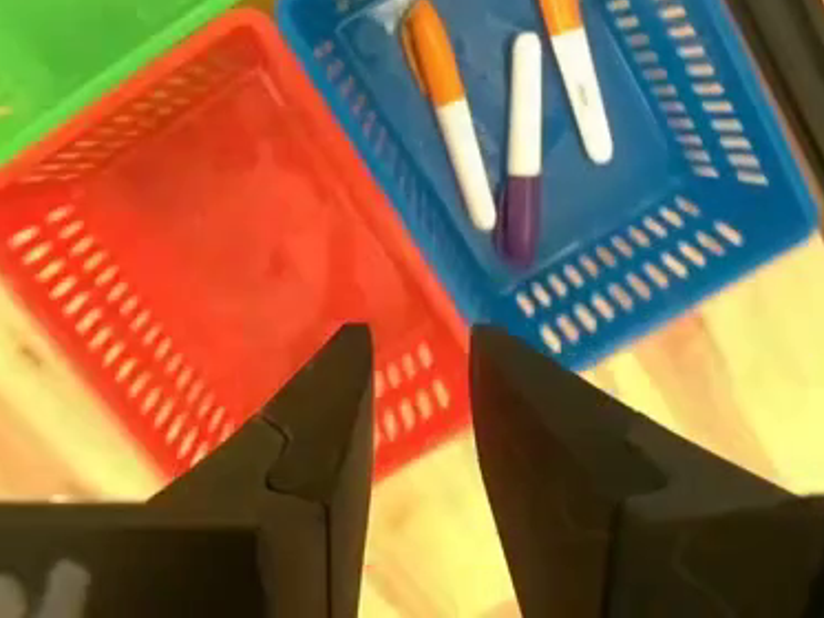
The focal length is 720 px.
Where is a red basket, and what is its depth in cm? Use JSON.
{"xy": [230, 232], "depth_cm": 27.8}
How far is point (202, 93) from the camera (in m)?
0.255
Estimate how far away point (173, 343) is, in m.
0.280
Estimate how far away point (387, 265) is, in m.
0.283
